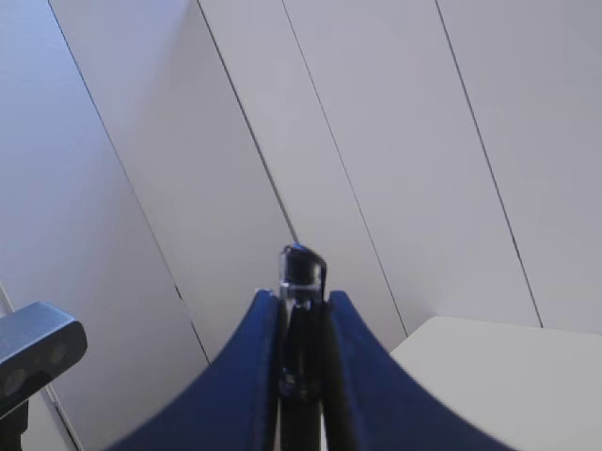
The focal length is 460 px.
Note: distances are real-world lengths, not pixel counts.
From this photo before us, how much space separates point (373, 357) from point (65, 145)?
1.275m

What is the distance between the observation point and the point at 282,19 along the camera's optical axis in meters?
1.196

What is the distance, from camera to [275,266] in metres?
1.523

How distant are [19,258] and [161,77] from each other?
2.000 ft

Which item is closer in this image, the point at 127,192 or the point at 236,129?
the point at 127,192

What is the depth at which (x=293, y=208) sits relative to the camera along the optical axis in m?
1.502

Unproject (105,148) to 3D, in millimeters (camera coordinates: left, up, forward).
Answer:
(528, 157, 1244)

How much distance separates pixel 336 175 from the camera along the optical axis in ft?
4.217

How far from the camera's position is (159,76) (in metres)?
1.335

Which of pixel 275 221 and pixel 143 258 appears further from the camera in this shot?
pixel 275 221

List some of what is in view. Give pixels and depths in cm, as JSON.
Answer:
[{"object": "dark capped stub", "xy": [301, 268], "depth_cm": 10.3}]

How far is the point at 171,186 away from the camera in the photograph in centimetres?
135.2

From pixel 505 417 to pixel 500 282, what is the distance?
1.063 feet

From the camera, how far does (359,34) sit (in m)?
1.043

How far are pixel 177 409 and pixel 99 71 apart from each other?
53.23 inches

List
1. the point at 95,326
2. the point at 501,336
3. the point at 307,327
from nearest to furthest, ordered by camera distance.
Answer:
the point at 307,327 → the point at 501,336 → the point at 95,326

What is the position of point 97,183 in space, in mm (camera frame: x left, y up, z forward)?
(543, 63, 1227)

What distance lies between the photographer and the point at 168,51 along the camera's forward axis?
1.352 m
